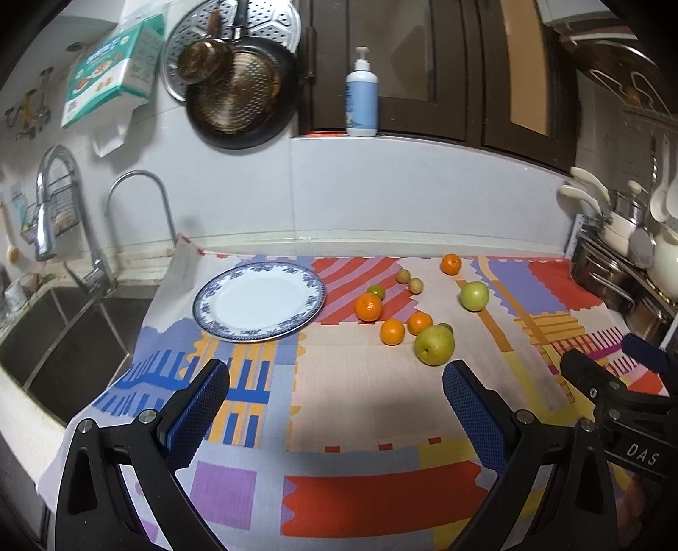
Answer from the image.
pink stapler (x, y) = not visible
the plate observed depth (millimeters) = 405
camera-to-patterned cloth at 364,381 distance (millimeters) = 283
